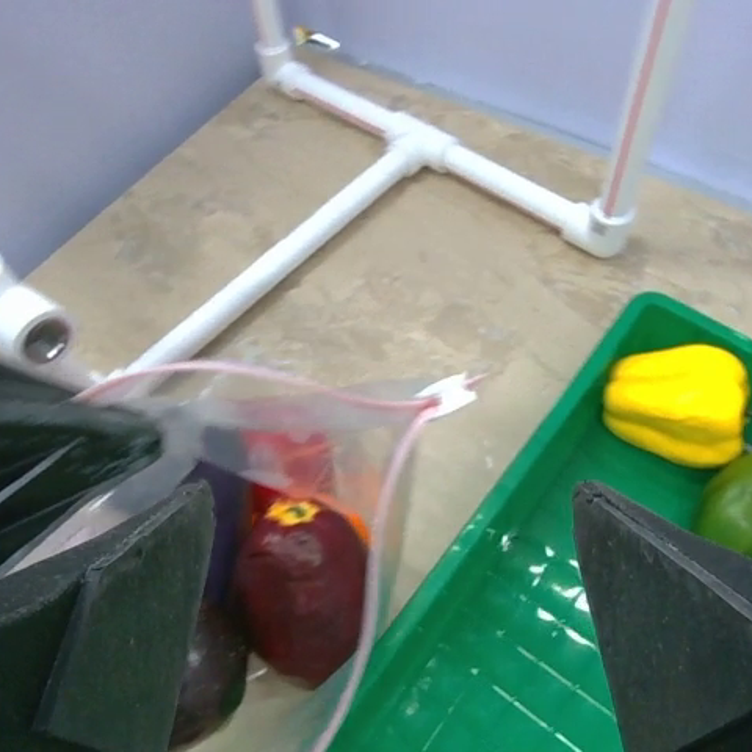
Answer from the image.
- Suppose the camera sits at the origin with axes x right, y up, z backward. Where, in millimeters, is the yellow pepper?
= 171, -1, -421
